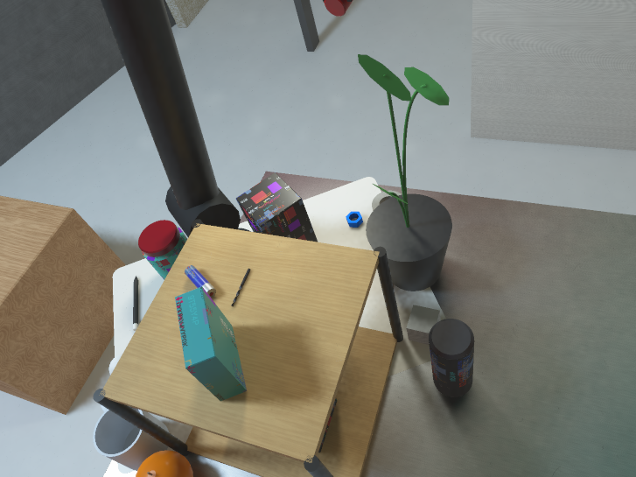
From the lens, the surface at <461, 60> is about 2573mm away.
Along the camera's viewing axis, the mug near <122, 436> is 760mm out.
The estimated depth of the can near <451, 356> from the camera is 600mm.
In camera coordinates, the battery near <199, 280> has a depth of 610mm.
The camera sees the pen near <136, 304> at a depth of 909mm.
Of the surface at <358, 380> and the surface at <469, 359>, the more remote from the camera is the surface at <358, 380>.
